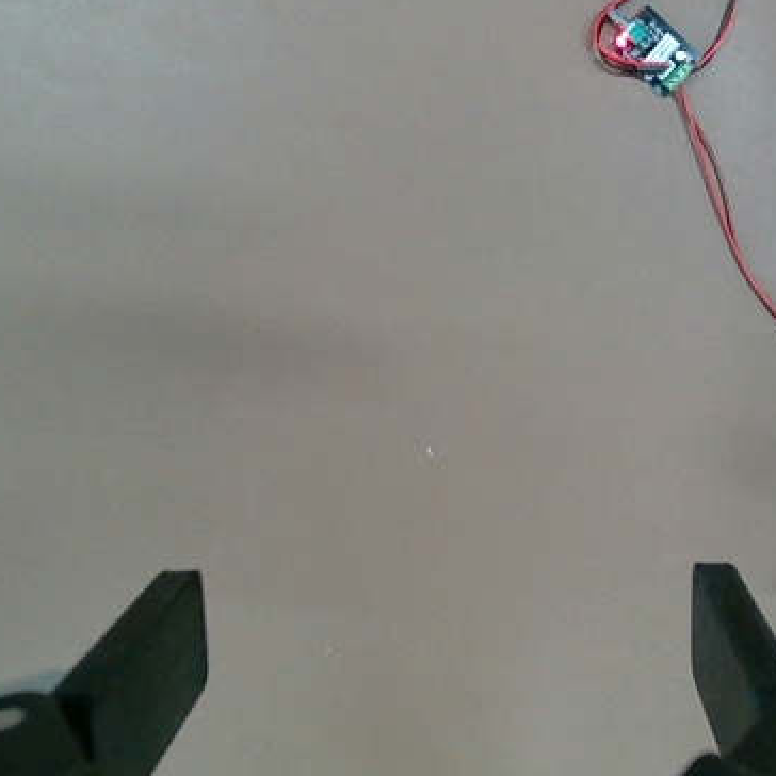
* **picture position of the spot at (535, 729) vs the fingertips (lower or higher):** lower
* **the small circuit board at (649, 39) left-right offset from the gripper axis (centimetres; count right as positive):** +10
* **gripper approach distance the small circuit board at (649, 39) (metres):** 0.38
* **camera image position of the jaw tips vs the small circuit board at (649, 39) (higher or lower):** lower
